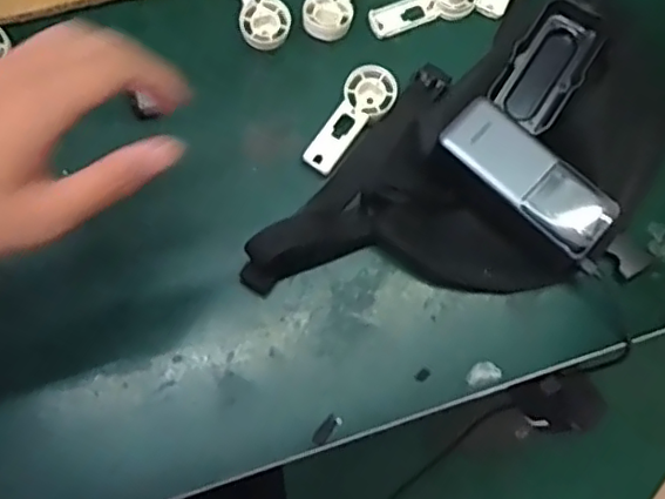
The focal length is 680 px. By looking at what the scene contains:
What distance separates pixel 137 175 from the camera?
1.064ft

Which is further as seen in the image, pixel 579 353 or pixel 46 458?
pixel 579 353

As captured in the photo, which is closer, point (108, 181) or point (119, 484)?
point (108, 181)

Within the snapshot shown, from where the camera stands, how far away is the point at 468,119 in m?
0.498

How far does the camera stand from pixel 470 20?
587 mm

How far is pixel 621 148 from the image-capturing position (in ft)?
1.732

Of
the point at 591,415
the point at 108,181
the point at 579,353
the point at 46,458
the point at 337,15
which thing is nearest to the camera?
the point at 108,181

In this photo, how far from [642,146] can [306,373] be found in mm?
310

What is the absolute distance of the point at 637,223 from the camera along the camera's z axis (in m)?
0.538

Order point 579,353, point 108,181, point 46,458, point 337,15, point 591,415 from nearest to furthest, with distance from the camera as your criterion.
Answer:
point 108,181 → point 46,458 → point 579,353 → point 337,15 → point 591,415

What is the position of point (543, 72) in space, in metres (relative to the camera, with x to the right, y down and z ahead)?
(0.167, -0.140, 0.550)

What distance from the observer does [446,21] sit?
58.6 centimetres

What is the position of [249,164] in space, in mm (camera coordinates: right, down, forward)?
(-64, -65, 523)

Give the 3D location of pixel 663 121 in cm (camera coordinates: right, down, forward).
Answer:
(25.9, -10.1, 55.1)

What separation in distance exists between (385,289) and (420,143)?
11.8 centimetres

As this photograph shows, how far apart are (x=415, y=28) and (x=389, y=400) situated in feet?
1.016

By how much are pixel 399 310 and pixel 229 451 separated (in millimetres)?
159

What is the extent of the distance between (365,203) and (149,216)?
16.2 centimetres

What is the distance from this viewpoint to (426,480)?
117.5cm

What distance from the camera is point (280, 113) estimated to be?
20.75 inches

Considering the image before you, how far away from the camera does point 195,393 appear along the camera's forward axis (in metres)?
0.482

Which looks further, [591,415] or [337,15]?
[591,415]

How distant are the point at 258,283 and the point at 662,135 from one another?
1.101 feet
